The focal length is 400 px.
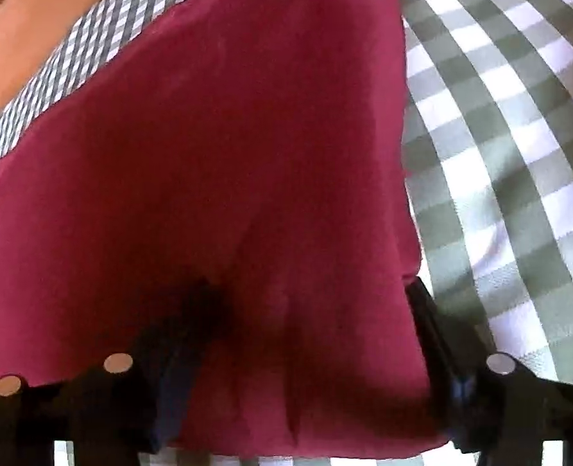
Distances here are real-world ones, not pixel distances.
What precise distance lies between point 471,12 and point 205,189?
13.9 cm

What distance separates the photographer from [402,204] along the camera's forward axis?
120 mm

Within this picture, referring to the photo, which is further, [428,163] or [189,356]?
[428,163]

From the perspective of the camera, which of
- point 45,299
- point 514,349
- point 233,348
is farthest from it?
point 45,299

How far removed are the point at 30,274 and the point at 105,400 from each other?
0.643 feet

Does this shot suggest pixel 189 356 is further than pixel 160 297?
No

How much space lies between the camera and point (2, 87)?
538 mm

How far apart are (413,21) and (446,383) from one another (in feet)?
0.500

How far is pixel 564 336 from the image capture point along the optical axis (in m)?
0.088

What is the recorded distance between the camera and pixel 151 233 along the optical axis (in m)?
0.165

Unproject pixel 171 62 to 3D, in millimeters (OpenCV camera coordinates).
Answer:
(-67, -95, 202)

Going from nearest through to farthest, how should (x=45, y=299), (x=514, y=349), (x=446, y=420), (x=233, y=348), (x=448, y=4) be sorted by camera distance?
(x=446, y=420) < (x=514, y=349) < (x=233, y=348) < (x=448, y=4) < (x=45, y=299)

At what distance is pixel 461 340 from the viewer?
0.274 ft

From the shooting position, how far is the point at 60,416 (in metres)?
0.068

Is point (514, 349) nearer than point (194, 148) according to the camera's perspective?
Yes

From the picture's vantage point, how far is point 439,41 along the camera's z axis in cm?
14.3

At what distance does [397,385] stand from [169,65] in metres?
0.195

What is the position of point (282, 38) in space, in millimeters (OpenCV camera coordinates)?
(-3, -85, 159)

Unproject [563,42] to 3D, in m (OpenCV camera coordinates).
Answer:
(0.107, -0.070, 0.111)

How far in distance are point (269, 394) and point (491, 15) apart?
171mm

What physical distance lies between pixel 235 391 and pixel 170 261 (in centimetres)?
6.0

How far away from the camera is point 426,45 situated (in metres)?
0.146

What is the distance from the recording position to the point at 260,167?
0.140 meters
